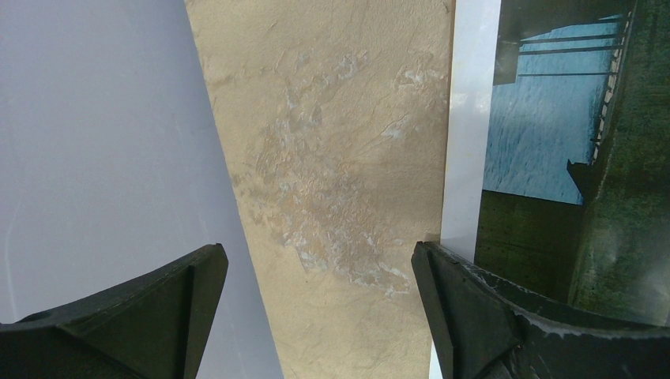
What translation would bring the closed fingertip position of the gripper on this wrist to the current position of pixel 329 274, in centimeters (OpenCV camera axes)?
(0.2, 2.1, 4.5)

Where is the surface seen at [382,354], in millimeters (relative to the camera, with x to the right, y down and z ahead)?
(23, 87, 183)

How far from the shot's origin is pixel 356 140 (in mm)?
161

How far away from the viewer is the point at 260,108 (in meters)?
0.197

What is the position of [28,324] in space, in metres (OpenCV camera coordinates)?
(-0.056, 0.024, 0.061)

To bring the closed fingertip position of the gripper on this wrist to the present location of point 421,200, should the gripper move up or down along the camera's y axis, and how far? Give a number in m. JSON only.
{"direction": "up", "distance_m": 0.021}

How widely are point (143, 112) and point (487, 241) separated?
226 mm

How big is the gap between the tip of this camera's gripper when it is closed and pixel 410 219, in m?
0.042

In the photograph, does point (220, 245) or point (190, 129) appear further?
point (190, 129)

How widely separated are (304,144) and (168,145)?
119mm

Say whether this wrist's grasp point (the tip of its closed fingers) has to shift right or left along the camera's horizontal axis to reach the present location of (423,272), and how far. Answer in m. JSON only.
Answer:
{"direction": "right", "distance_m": 0.044}

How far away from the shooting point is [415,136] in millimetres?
143

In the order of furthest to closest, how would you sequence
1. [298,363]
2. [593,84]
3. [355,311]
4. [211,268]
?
1. [298,363]
2. [355,311]
3. [211,268]
4. [593,84]

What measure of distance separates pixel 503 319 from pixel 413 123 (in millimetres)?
87

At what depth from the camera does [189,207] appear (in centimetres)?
24.9

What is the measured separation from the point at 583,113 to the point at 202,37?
0.687ft

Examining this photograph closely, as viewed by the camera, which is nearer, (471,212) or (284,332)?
(471,212)

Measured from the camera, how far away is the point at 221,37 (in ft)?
0.667

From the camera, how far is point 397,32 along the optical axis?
0.450 feet

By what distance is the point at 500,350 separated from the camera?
0.257ft

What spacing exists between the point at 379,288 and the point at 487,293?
9.1cm

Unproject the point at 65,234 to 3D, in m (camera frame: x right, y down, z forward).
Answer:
(-0.156, 0.023, 0.190)

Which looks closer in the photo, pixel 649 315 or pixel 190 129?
pixel 649 315

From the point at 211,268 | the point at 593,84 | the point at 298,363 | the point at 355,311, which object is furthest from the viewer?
the point at 298,363

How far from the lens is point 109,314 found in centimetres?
7.3

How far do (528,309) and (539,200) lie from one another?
0.182 feet

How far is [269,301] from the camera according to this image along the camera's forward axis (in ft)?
0.774
